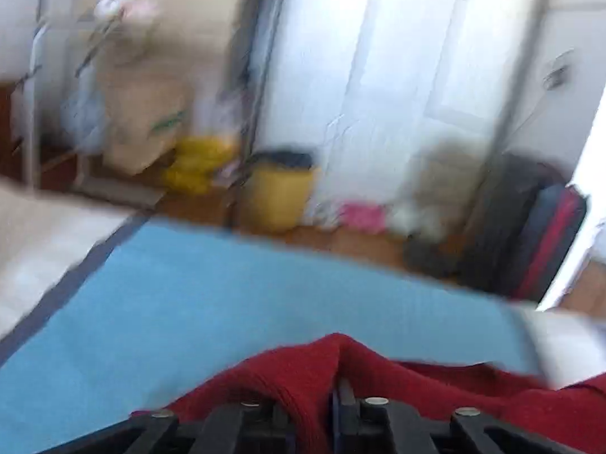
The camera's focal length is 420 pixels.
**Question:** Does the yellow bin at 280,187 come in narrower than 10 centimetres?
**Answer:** no

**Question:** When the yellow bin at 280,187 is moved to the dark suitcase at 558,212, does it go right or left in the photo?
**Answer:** right

